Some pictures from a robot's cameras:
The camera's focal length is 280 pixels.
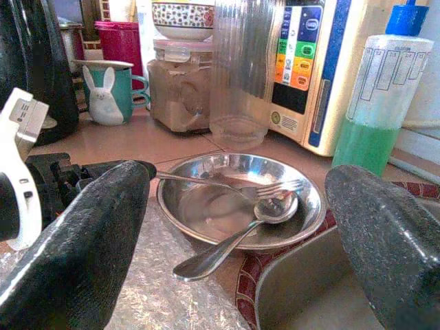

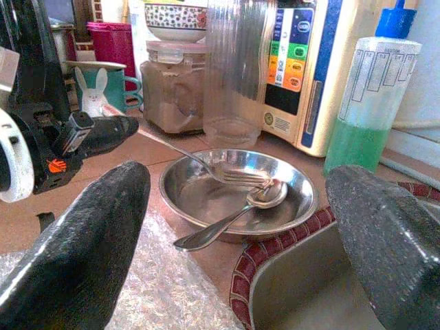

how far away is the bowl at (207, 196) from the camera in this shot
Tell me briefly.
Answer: Depth: 31.3 cm.
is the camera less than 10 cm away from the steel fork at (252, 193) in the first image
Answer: No.
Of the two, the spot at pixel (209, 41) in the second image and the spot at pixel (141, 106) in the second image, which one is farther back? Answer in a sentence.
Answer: I'd go with the spot at pixel (141, 106) in the second image.
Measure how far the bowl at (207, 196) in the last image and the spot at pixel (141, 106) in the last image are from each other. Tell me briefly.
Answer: Roughly 28.6 cm.
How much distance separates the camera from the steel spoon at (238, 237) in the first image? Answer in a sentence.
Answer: That's 21.4 cm.
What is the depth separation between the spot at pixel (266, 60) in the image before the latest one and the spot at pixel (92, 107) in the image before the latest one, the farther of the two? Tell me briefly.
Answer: Something like 6.9 cm.
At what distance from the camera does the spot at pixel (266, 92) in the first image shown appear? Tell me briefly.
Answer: Close to 42.4 cm.
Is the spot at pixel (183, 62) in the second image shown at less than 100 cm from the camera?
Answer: Yes.
